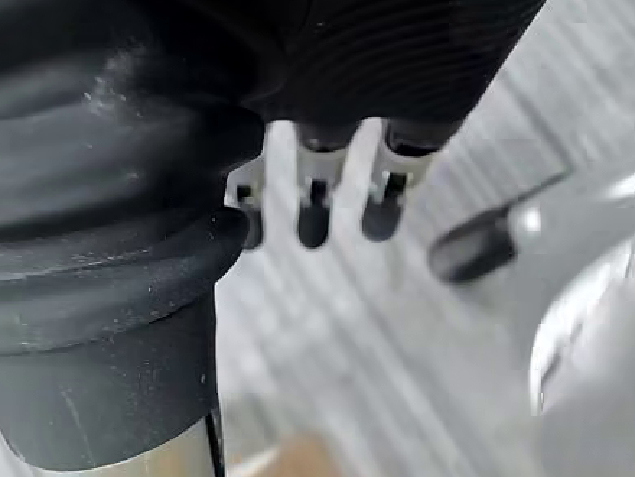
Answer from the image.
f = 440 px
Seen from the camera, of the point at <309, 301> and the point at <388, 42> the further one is the point at <309, 301>.
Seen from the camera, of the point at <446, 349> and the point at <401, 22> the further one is the point at <446, 349>.
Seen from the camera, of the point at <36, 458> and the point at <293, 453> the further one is the point at <293, 453>.
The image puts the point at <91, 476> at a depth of 64 millimetres.
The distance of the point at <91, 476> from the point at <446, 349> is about 575 millimetres.
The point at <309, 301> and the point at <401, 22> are 576 millimetres apart.
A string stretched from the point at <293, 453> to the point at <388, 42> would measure 635 millimetres.
